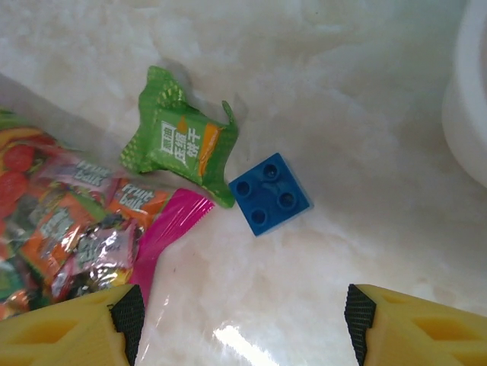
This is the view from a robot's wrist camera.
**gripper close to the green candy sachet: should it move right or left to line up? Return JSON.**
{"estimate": "left"}

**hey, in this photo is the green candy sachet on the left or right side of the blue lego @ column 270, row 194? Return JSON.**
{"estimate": "left"}

